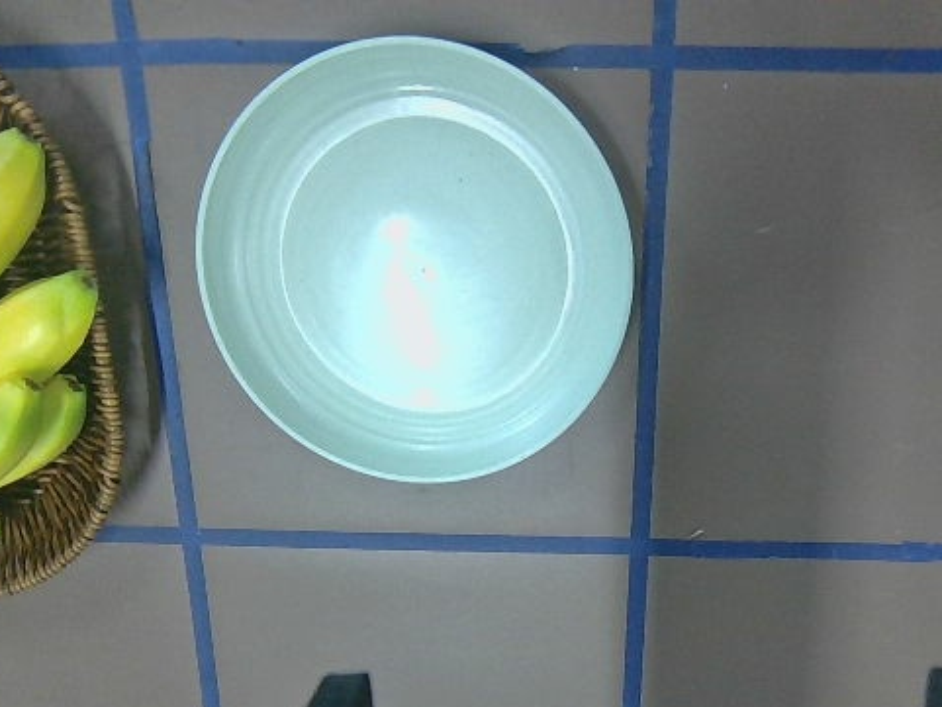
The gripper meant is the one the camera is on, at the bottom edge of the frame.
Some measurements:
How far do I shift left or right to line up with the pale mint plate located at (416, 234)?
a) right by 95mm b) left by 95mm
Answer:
b)
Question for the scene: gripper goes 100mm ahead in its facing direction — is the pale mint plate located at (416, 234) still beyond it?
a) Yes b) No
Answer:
a)
